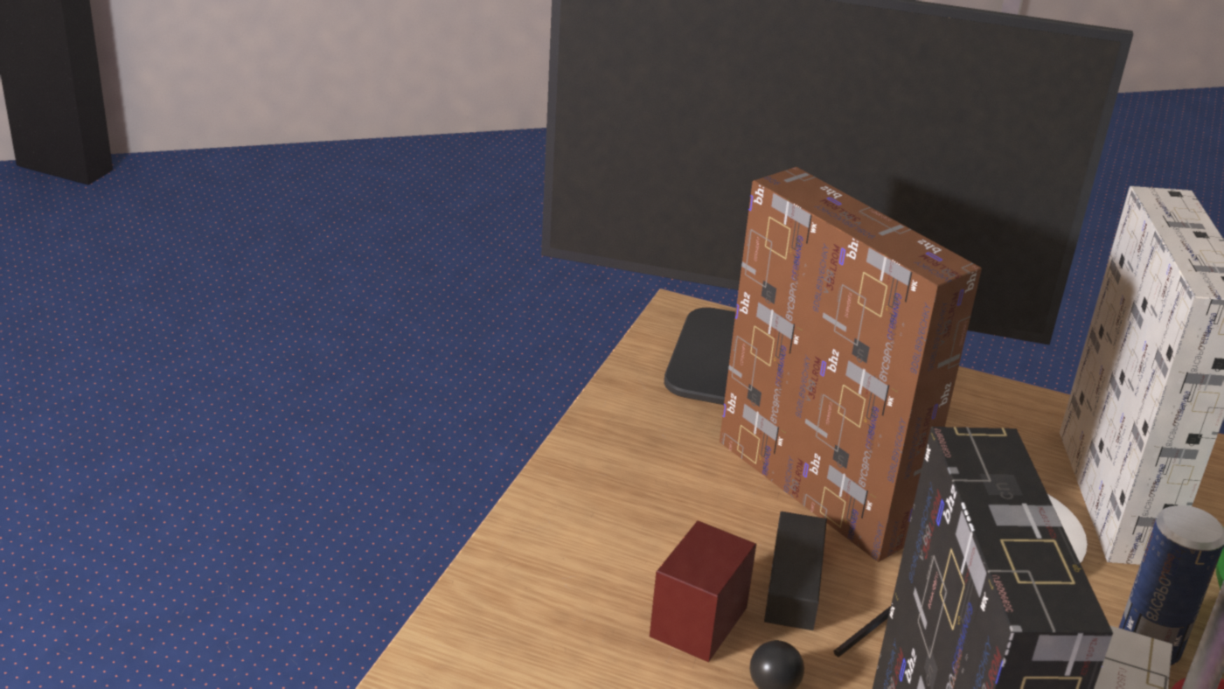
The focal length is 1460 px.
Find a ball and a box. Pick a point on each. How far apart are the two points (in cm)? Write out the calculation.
Ball: at (776, 666), depth: about 111.7 cm
Box: at (1150, 371), depth: about 123.2 cm
Offset across the image: about 39.8 cm
Depth offset = 123.2 - 111.7 = 11.5 cm
Distance = sqrt(offset across the image^2 + depth offset^2) = sqrt(39.8^2 + 11.5^2) = 41.4 cm
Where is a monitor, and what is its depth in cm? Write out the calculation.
Pixel: (835, 108)
Edge pixels: (548, 92), (1091, 188)
Apparent span = sqrt((1091 - 548)^2 + (188 - 92)^2) = 551 px
True span: about 52.0 cm
Depth = focal length * true span / apparent span = 1460 * 52.0 / 551 = 137.8 cm
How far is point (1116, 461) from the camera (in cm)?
129.8
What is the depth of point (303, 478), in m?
2.32
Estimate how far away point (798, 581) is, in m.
1.21
